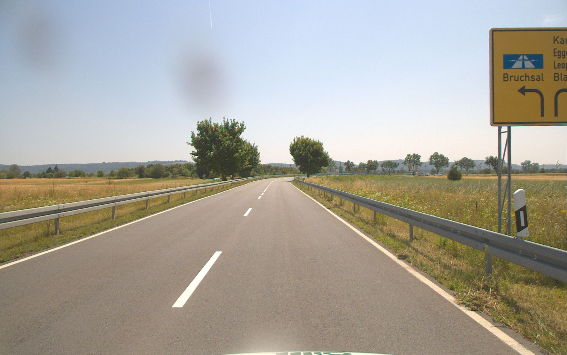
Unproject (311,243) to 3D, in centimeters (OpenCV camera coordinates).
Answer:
(53, 146, 1060)

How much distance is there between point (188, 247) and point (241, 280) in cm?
337

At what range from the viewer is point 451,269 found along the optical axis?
751 centimetres

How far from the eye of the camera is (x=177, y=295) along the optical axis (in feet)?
19.8

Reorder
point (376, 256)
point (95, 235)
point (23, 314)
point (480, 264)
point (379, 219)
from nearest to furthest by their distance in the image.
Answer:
point (23, 314)
point (480, 264)
point (376, 256)
point (95, 235)
point (379, 219)

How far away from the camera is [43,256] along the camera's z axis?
881 cm

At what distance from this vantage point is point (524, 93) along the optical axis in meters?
8.97

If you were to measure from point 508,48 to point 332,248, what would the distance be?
5014 mm

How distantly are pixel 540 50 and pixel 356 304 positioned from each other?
6319mm

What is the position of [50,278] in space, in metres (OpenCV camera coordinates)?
(-3.46, 1.44, 6.95)

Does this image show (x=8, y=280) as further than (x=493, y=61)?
No

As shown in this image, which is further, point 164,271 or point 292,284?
point 164,271

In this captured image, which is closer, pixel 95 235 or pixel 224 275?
pixel 224 275

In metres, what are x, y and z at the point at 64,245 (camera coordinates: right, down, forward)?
(-4.73, 1.43, 10.08)

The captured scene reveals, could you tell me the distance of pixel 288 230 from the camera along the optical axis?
42.6ft

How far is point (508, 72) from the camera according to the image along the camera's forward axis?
29.4ft

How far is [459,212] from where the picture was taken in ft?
47.8

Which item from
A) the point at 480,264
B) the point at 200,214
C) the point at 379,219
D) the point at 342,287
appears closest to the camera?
the point at 342,287

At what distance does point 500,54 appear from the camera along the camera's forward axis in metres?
8.96

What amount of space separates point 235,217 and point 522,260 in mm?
11745

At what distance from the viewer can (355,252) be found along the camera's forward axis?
31.0ft

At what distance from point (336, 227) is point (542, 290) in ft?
25.1

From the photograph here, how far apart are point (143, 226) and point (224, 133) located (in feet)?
193
